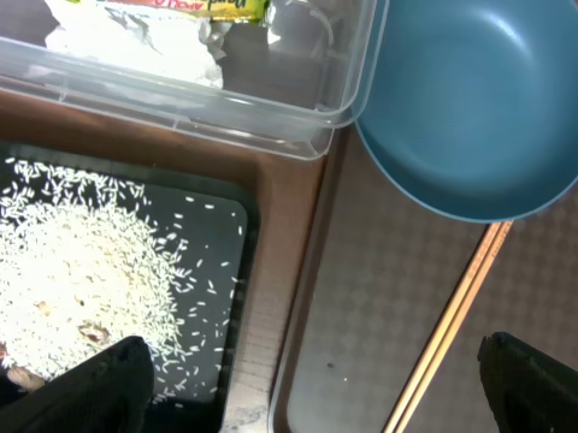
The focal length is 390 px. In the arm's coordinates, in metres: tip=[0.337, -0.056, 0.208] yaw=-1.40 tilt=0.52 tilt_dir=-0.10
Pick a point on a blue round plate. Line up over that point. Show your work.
Blue round plate: pixel (481, 122)
Going straight down, the gripper lands at: (270, 271)
Error right in the image ≈ 0.177 m
Error up in the image ≈ 0.129 m
Image right, in the arm's axes = (cos(yaw), sin(yaw)) = (cos(-1.40), sin(-1.40)) = (0.170, -0.985)
Image up, in the arm's axes = (-sin(yaw), cos(yaw)) = (0.985, 0.170)
Move = error right * image right + error up * image up = 0.177 * (0.170, -0.985) + 0.129 * (0.985, 0.170) = (0.157, -0.152) m
Target = tip + move = (0.337, -0.056) + (0.157, -0.152) = (0.494, -0.208) m
Length of the move = sqrt(0.157^2 + (-0.152)^2) = 0.219 m
Lined up to begin with (within 0.02 m)? 0.219 >= 0.02, so no
